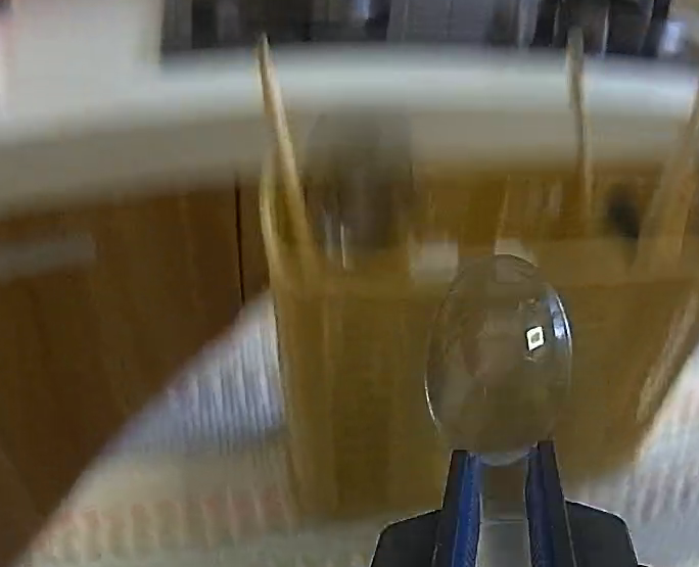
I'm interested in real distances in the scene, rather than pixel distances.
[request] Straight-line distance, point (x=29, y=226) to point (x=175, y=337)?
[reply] 5.9 in.
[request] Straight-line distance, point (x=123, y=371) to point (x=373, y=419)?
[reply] 12.6 in.
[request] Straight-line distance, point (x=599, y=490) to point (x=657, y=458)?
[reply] 1.8 in.
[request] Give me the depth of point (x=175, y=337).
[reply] 19.0 in.
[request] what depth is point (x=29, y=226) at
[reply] 15.1 in.
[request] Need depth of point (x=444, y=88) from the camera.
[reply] 16.6 in.
